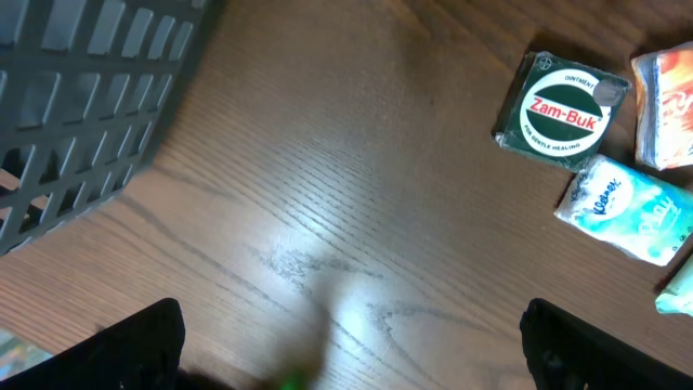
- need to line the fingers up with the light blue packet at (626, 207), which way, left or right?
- right
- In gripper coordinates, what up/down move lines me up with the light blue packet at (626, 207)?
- down by 3.7 cm
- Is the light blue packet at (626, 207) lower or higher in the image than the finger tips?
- higher
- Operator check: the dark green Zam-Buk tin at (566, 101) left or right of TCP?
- right
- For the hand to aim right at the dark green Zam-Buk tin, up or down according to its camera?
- up
